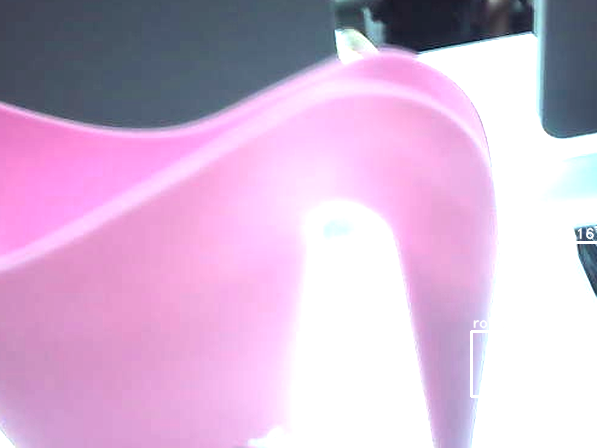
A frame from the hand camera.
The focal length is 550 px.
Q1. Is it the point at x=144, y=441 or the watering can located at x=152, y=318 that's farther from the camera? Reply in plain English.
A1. Given the point at x=144, y=441 and the watering can located at x=152, y=318, the farther one from the lens is the point at x=144, y=441.

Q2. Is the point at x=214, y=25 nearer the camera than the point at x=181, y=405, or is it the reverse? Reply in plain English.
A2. Between the point at x=214, y=25 and the point at x=181, y=405, the one more in the foreground is the point at x=181, y=405.

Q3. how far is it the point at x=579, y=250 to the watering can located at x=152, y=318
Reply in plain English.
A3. The Euclidean distance from the point at x=579, y=250 to the watering can located at x=152, y=318 measures 35.9 centimeters.

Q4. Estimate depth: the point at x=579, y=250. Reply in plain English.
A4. Measured from the camera, the point at x=579, y=250 is 41.5 centimeters away.

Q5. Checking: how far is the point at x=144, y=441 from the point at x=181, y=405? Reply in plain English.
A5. The distance of the point at x=144, y=441 from the point at x=181, y=405 is about 2.0 centimeters.

